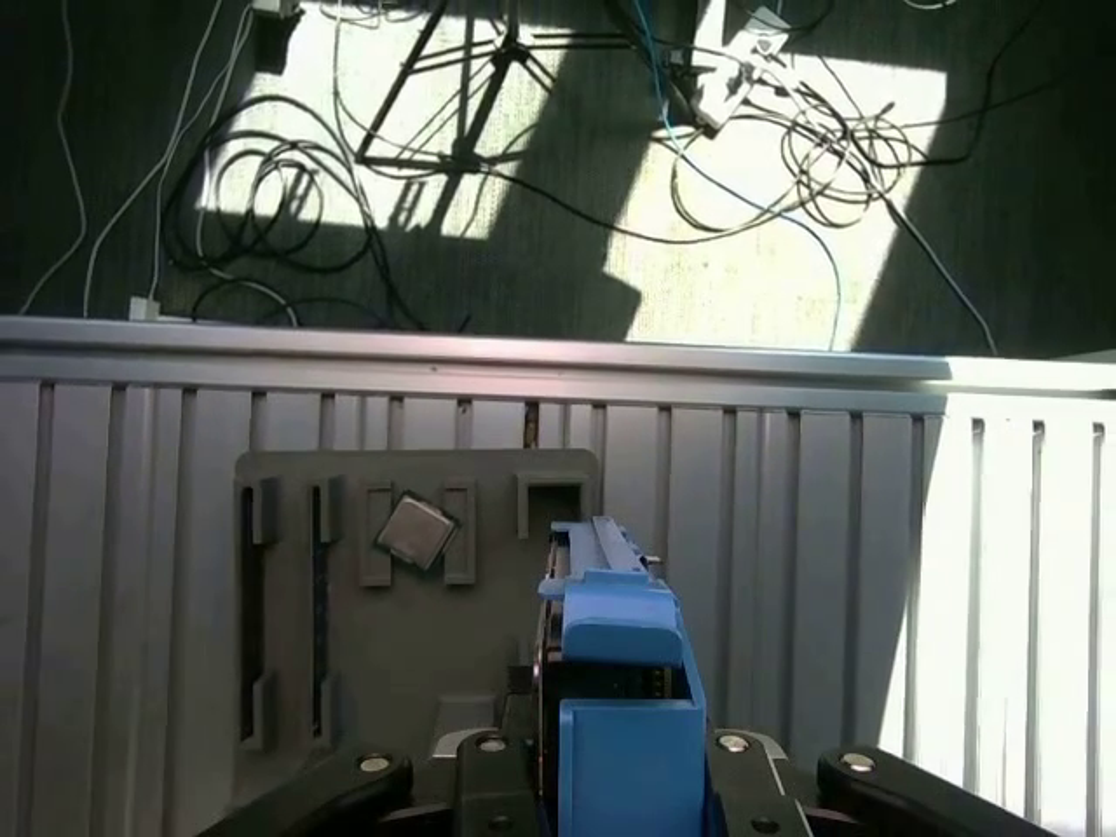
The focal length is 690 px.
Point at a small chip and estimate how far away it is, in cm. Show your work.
Location: (415, 532)
Opposite edges: (389, 516), (443, 548)
Span in the image = √((443 - 389)² + (548 - 516)²) = 63 px
Actual span ≈ 3.5 cm
Distance from the camera = focal length × actual span / span in the image = 690 × 3.5 / 63 = 38.3 cm
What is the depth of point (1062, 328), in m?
1.325
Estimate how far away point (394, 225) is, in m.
1.253
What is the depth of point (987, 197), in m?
1.321
